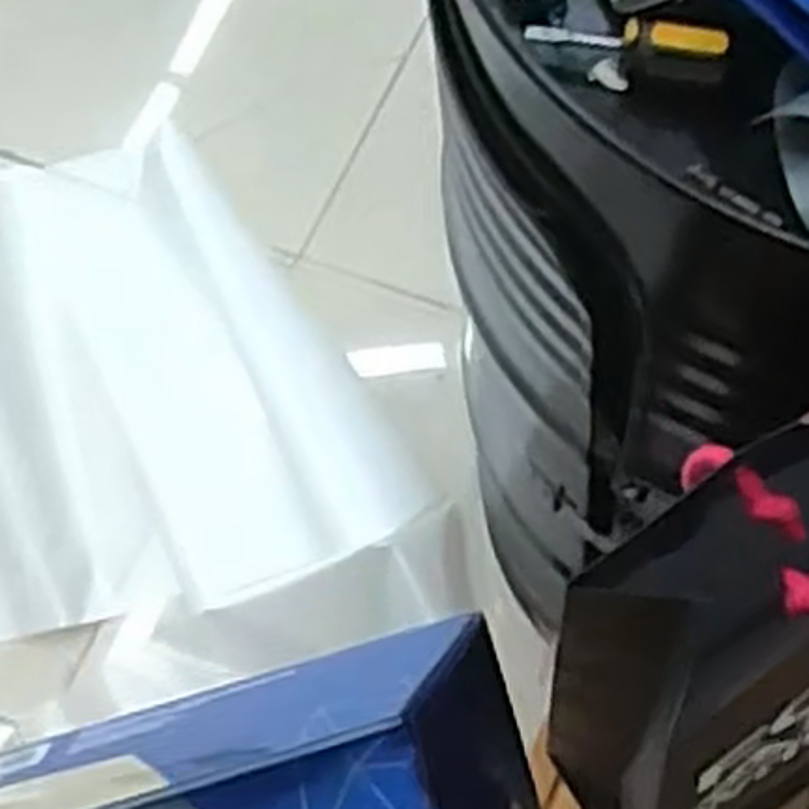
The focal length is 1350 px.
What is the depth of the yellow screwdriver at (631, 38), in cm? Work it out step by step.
Edge pixels: (528, 25), (730, 45)
Actual span across the view ≈ 9.2 cm
Apparent span = √((730 - 528)² + (45 - 25)²) = 203 px
Distance from the camera = focal length × actual span / apparent span = 1350 × 9.2 / 203 = 61.2 cm
